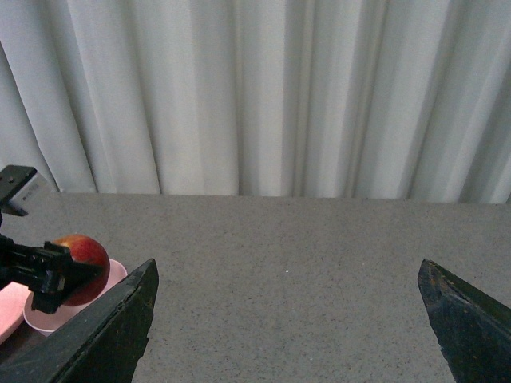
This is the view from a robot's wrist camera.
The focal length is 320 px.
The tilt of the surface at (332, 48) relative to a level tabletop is 85 degrees.
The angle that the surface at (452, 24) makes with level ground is 90 degrees.
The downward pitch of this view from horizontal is 29 degrees.
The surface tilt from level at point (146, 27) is 86 degrees.
